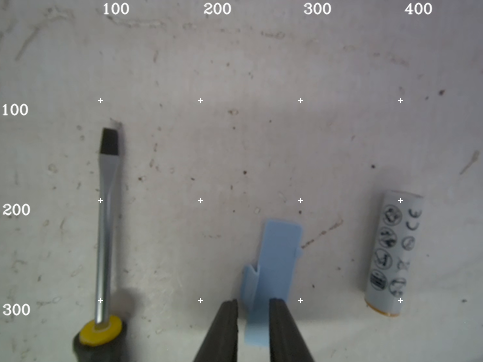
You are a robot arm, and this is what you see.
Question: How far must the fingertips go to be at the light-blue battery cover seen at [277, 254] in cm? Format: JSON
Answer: {"value_cm": 2.6}

